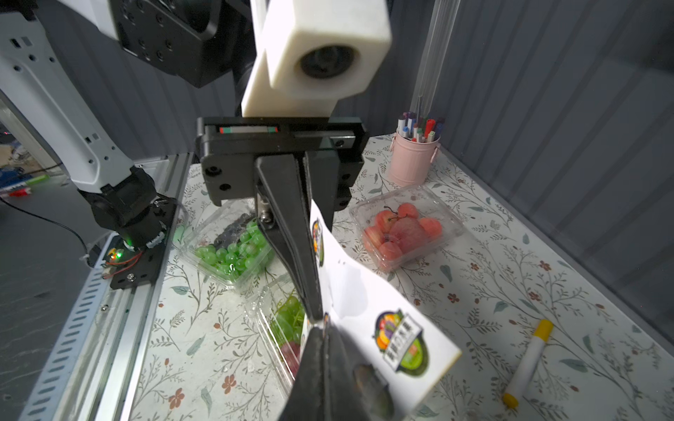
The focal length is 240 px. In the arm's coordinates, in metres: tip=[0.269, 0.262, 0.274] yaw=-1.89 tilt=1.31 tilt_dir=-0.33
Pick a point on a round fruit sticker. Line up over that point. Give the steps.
Round fruit sticker: pixel (317, 234)
Spot straight below the gripper: below the image
Error right in the image ≈ -0.006 m
Error up in the image ≈ 0.037 m
Image right, in the arm's axes = (cos(yaw), sin(yaw)) = (cos(-1.89), sin(-1.89)) = (-0.314, -0.949)
Image up, in the arm's axes = (-sin(yaw), cos(yaw)) = (0.949, -0.314)
Move = error right × image right + error up × image up = -0.006 × (-0.314, -0.949) + 0.037 × (0.949, -0.314) = (0.037, -0.006) m
Goal = tip + move = (0.269, 0.262) + (0.037, -0.006) = (0.306, 0.256) m
Length of the move = √(0.037² + (-0.006)²) = 0.037 m
Lined up before the move (within 0.02 m)? 0.037 ≥ 0.02, so no
